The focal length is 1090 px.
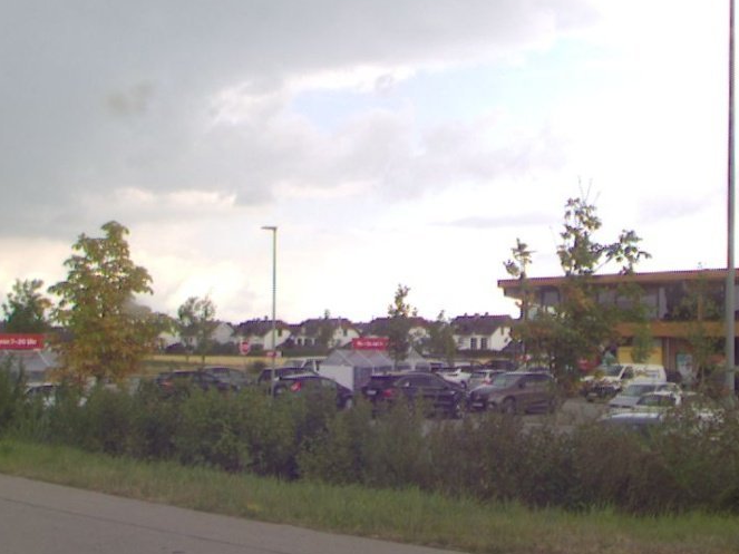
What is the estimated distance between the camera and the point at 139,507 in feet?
32.9

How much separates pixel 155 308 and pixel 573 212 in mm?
11998

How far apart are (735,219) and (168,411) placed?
9257mm

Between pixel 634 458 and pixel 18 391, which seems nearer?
pixel 634 458

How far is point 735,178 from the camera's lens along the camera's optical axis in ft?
55.9

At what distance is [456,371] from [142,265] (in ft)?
129

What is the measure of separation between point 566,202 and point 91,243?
13.1 metres

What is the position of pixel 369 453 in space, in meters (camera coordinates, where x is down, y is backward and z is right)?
(2.28, -14.64, 0.01)

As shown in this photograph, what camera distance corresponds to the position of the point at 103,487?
37.8 ft

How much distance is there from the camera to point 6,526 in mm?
8677

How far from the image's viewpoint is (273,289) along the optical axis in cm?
5346

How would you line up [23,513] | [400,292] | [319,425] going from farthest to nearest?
[400,292] > [319,425] > [23,513]

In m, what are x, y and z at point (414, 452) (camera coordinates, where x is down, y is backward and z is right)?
(2.08, -13.44, 0.56)

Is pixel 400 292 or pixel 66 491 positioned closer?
pixel 66 491

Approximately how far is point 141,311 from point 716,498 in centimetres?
1564

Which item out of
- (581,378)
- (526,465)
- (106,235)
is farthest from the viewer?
(106,235)

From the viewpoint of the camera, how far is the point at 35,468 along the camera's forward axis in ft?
43.4

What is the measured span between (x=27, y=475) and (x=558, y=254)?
24.3 ft

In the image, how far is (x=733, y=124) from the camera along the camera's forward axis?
1705 cm

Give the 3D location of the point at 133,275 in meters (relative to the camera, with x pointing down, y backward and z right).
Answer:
(-0.01, -24.35, -5.21)

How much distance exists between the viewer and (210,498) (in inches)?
405

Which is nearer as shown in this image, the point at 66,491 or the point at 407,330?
the point at 66,491

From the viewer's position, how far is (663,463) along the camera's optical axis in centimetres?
1099
